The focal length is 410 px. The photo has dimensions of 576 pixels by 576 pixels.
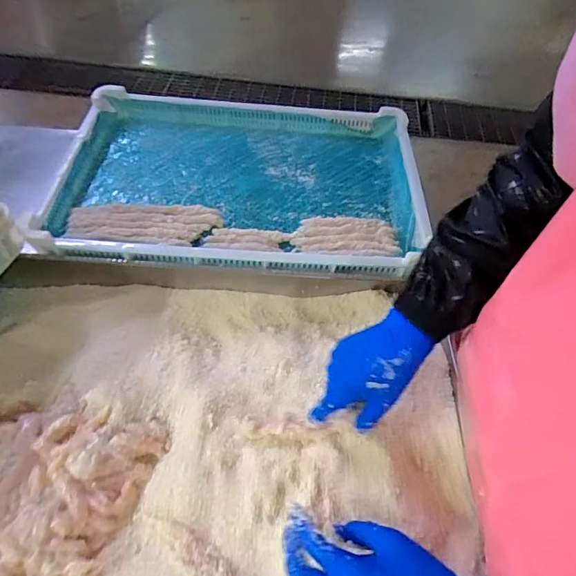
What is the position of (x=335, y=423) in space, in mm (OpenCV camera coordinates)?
(55, 159, 485)

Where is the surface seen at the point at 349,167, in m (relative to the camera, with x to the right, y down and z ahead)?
(0.116, -0.225, 0.775)

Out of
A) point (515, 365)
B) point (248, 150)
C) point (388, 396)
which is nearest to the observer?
point (515, 365)

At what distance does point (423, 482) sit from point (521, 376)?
0.770 feet

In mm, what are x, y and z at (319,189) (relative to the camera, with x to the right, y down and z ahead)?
(55, -172, 725)

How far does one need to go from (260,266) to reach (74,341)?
0.272 metres

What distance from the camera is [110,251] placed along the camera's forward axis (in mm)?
587

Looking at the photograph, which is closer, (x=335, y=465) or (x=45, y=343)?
(x=335, y=465)

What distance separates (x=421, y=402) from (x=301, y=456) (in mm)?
165

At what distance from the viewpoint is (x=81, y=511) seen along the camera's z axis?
0.432 m

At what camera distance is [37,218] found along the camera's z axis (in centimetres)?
59.0

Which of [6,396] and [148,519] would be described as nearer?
[148,519]

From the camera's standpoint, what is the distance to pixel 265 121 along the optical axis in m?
0.815

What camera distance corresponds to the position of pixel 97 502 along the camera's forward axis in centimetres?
44.0

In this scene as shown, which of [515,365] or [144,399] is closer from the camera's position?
[515,365]

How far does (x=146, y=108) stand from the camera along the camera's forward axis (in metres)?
0.808

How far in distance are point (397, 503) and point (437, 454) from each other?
86 millimetres

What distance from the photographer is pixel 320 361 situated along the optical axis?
0.562 m

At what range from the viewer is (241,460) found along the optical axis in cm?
48.4

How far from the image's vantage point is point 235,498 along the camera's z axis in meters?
0.459

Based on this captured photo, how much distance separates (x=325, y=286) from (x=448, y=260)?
0.243m

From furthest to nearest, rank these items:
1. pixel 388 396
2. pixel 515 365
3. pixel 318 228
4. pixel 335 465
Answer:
pixel 318 228 > pixel 335 465 > pixel 388 396 > pixel 515 365

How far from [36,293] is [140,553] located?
0.404 metres
